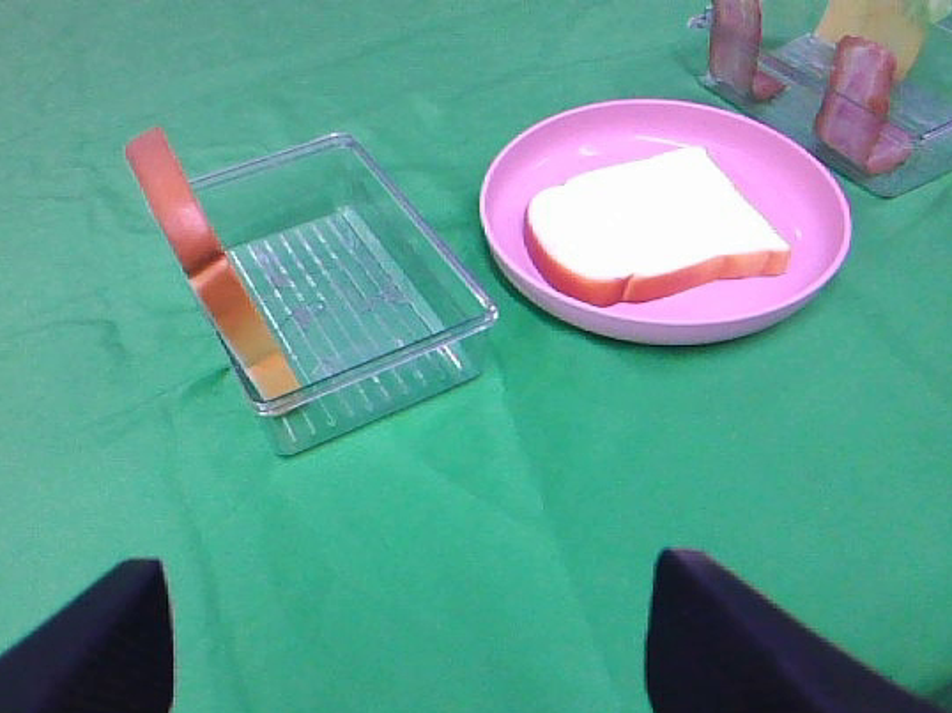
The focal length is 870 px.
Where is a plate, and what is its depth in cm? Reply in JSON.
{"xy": [772, 168], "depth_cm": 54.9}
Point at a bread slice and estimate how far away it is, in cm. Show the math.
Position in the image: (650, 229)
Endpoints: (530, 251), (751, 206)
Span in the image = √((751 - 530)² + (251 - 206)²) = 226 px
Actual span ≈ 13.2 cm
Distance from the camera = focal length × actual span / span in the image = 870 × 13.2 / 226 = 50.8 cm
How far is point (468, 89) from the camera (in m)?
0.67
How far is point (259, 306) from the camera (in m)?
0.52
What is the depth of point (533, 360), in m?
0.48
